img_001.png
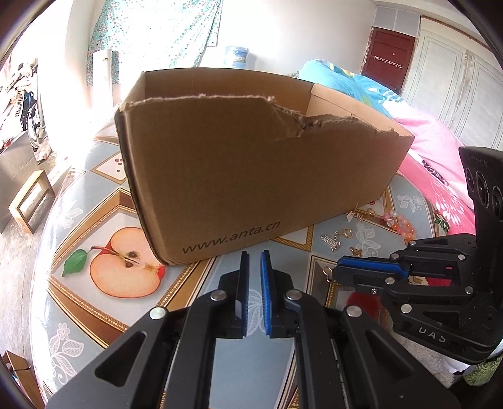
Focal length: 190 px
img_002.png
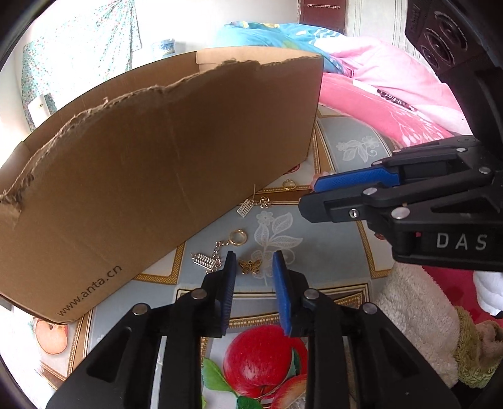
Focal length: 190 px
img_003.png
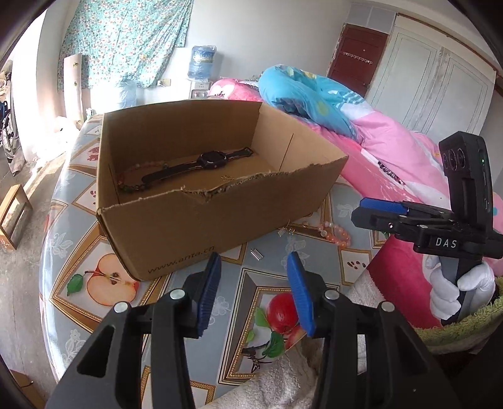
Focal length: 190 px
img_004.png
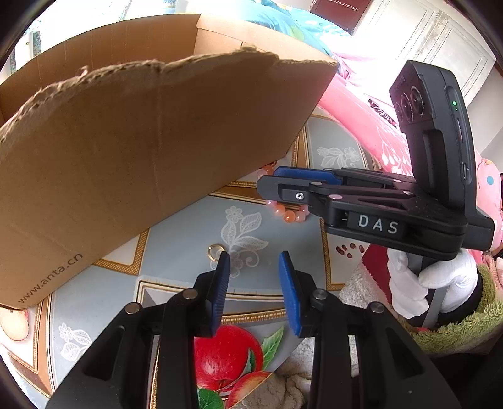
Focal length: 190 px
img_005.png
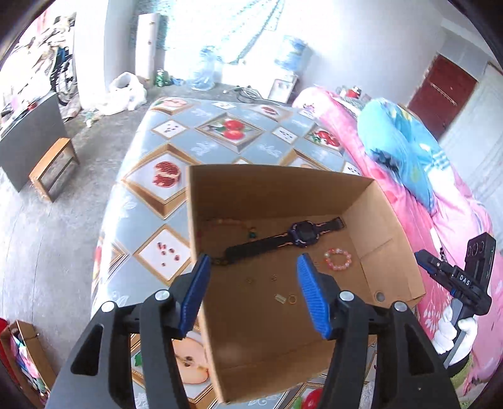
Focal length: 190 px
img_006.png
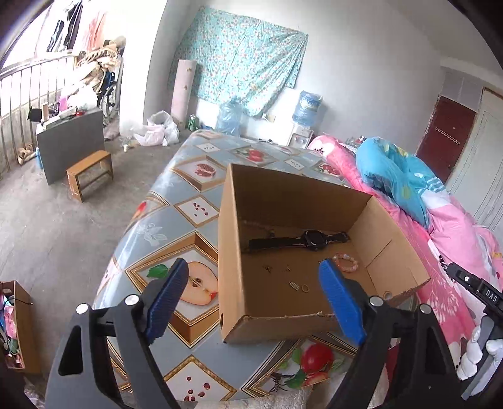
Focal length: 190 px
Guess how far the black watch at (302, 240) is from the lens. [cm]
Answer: 31.7 centimetres, roughly.
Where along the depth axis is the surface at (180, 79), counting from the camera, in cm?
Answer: 142.4 centimetres or so.
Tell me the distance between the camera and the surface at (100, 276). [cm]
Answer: 53.3 centimetres from the camera.
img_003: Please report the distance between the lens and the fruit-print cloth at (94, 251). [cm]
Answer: That's 16.0 centimetres.
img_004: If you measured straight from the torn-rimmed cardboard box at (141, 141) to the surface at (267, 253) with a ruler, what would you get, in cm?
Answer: It's about 10.4 centimetres.
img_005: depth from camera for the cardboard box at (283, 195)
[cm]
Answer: Roughly 25.6 centimetres from the viewpoint.
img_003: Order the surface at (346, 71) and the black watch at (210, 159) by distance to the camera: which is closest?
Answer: The closer one is the black watch at (210, 159).
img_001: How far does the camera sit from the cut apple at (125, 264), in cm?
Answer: The cut apple at (125, 264) sits about 11.3 centimetres away.
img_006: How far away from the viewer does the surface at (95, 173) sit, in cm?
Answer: Somewhere near 87.9 centimetres.
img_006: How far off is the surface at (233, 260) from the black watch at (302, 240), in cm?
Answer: approx 19.4 centimetres
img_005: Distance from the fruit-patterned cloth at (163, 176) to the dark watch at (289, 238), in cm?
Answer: Close to 21.8 centimetres.
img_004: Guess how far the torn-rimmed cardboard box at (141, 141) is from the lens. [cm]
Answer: Maybe 5.9 centimetres.
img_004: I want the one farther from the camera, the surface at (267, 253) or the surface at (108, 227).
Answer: That's the surface at (267, 253).
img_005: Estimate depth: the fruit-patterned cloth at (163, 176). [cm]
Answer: That's 28.4 centimetres.
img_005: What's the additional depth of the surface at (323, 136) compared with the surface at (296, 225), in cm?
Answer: The surface at (323, 136) is 20.5 centimetres farther back.
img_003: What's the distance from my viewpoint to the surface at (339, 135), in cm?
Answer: About 55.8 centimetres from the camera.
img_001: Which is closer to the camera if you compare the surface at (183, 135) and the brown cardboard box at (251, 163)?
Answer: Going with the surface at (183, 135).
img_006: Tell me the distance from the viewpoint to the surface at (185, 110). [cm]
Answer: Approximately 166.2 centimetres.
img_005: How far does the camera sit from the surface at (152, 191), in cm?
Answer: It's about 26.5 centimetres away.
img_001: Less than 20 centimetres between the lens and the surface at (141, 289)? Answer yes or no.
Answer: yes
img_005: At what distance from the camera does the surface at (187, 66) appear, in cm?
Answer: I'd estimate 131.5 centimetres.
